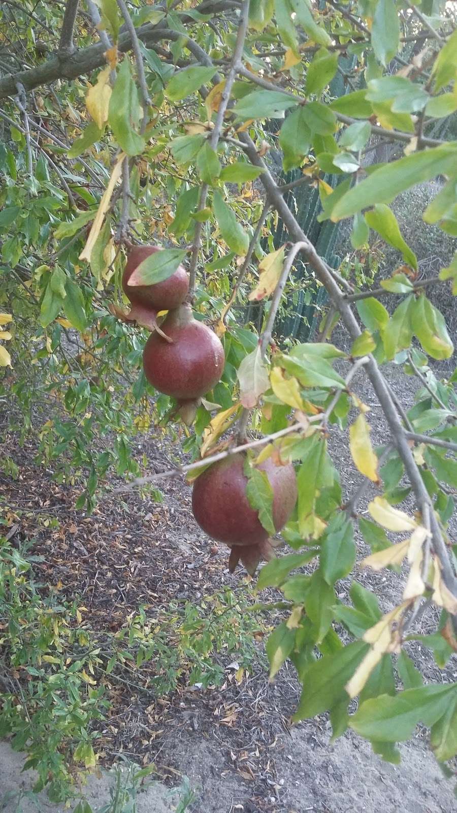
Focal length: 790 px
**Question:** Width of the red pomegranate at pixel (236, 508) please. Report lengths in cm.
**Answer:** 8.0 centimeters

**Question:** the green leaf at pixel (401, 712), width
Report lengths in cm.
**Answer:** 2.5 centimeters

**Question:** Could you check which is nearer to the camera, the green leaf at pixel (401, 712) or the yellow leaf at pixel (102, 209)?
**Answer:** The green leaf

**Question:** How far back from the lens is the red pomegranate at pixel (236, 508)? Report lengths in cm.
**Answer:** 52.0 centimeters

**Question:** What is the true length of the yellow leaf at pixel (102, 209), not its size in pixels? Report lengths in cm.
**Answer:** 7.9 centimeters

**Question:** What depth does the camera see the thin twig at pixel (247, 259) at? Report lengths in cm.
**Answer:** 60.0 centimeters

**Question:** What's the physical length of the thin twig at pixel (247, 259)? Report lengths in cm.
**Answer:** 9.7 centimeters

